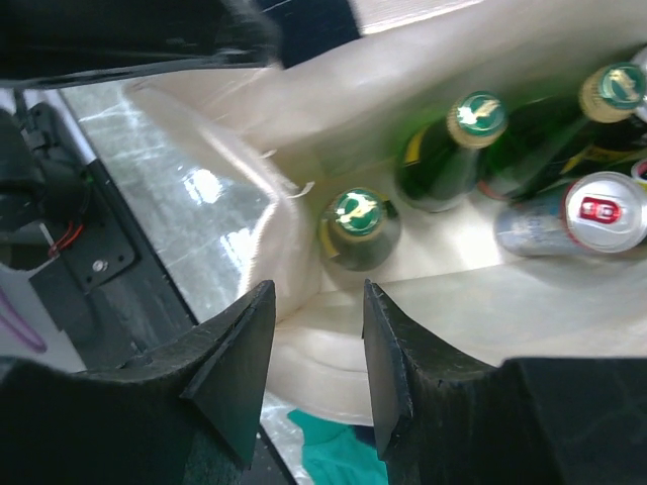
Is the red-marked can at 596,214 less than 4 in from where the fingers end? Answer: no
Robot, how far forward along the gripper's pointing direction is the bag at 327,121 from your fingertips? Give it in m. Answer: ~0.10 m
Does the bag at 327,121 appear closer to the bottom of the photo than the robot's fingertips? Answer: no
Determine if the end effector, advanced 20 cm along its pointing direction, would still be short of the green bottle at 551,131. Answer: no
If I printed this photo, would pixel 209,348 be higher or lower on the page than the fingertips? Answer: lower
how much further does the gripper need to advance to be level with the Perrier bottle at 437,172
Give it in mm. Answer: ~127 mm
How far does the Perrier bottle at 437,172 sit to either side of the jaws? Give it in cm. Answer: right: 8 cm
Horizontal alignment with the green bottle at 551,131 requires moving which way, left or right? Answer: right
